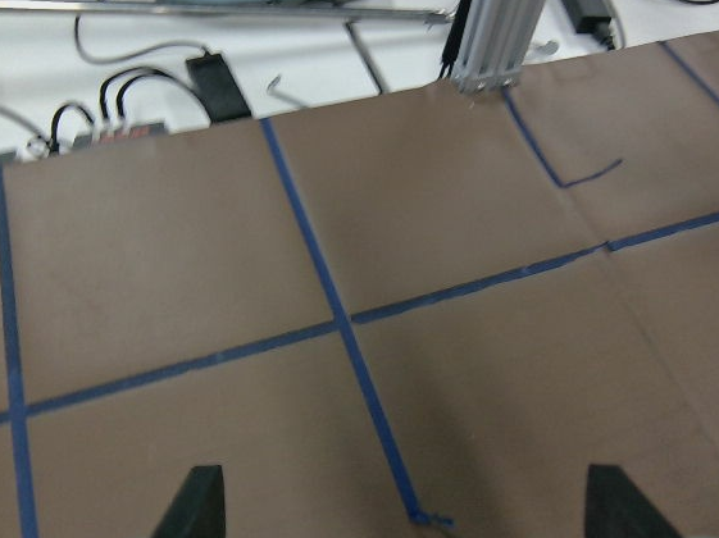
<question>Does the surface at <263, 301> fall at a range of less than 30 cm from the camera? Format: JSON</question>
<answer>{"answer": false}</answer>
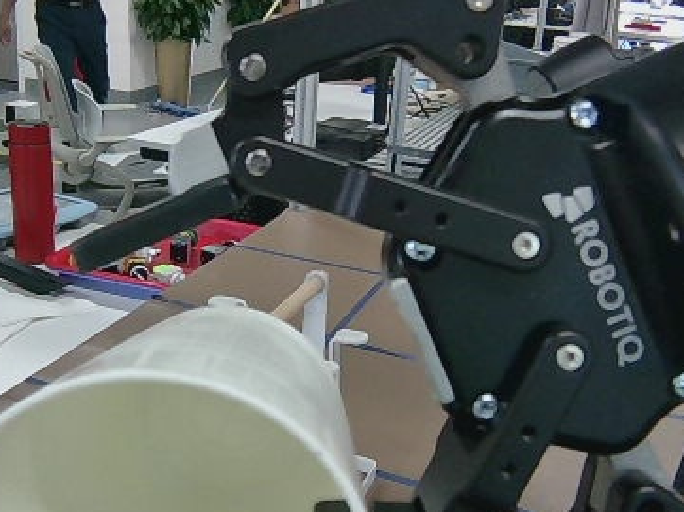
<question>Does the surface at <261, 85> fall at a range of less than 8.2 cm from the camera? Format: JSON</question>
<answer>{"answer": false}</answer>
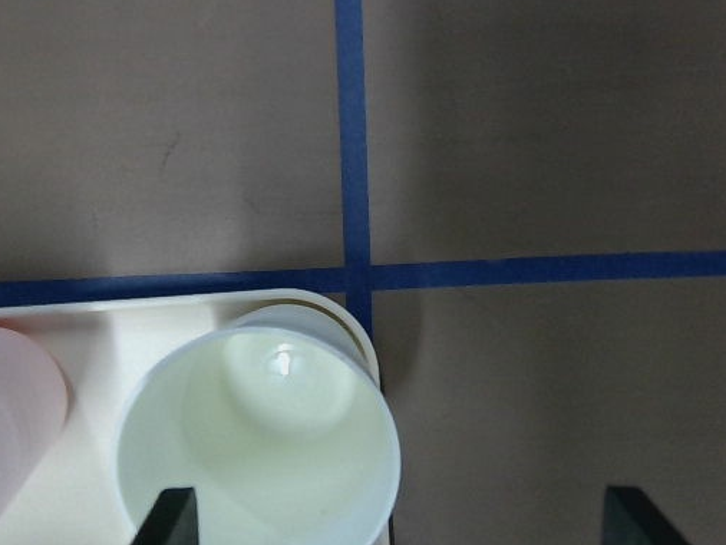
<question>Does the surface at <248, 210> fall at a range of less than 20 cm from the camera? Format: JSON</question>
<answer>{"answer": false}</answer>
